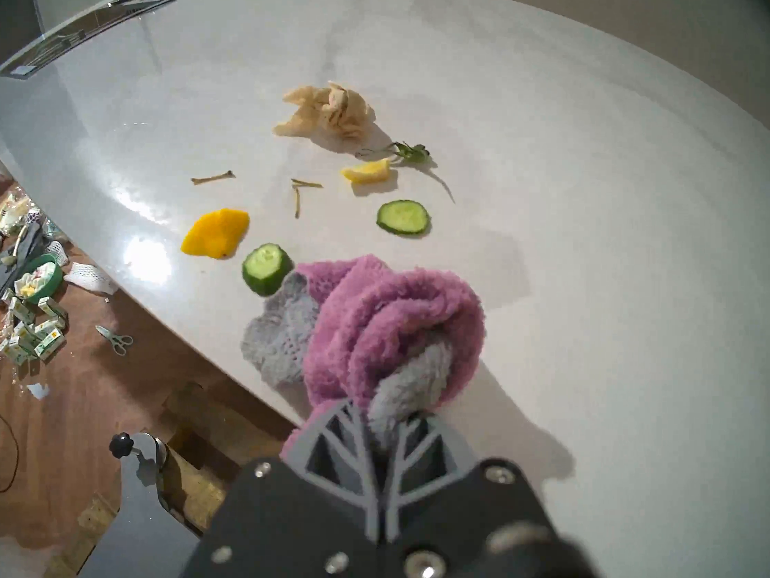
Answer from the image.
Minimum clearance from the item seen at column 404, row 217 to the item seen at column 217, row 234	75 mm
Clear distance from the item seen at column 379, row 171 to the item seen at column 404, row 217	24 mm
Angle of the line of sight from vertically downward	35°
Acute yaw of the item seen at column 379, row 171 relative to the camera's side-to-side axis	17°
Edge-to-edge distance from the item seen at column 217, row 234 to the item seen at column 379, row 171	65 mm
